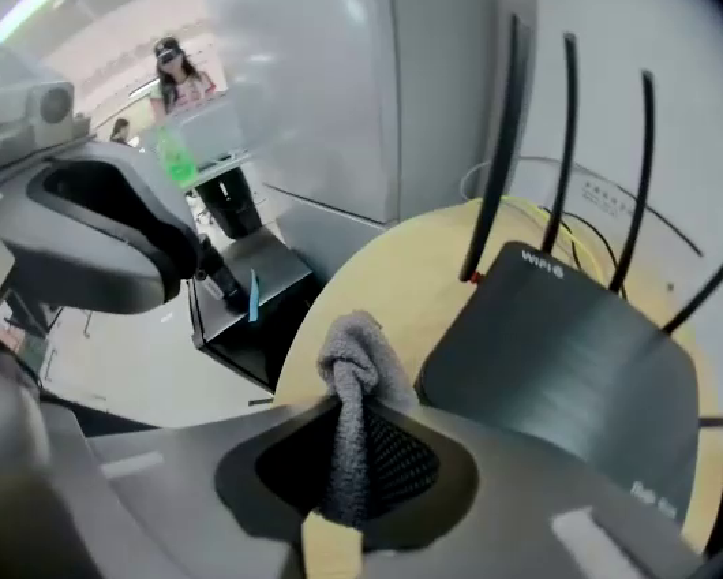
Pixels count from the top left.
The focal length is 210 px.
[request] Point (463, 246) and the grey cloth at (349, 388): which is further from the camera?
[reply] Point (463, 246).
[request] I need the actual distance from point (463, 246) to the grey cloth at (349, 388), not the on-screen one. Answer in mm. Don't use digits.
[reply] One hundred eighty-eight millimetres.
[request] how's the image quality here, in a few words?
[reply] bright, a bit soft, with fisheye distortion
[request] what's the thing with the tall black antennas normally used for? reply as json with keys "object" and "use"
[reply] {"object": "wifi router", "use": "providing a wireless internet connection to devices"}
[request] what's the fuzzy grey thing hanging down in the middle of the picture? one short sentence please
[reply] it's a grey cloth, pinched in the gripper.
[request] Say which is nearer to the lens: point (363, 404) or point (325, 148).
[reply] Point (363, 404).
